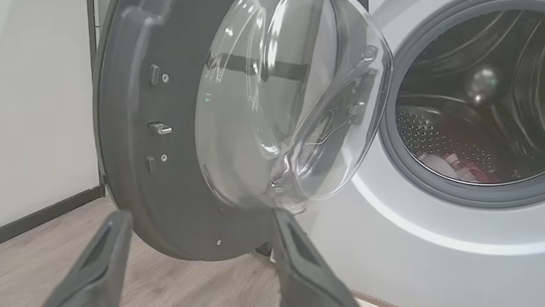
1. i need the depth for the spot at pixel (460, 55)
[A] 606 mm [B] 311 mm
A
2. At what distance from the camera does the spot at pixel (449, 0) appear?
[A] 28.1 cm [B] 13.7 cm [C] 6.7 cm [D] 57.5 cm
D
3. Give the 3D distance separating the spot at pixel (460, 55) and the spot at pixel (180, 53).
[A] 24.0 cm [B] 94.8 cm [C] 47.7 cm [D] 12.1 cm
C
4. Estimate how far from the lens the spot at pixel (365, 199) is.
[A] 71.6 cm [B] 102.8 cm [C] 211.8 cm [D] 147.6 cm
A
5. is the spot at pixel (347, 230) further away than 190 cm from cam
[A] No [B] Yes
A
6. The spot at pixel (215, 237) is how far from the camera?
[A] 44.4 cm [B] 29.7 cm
A
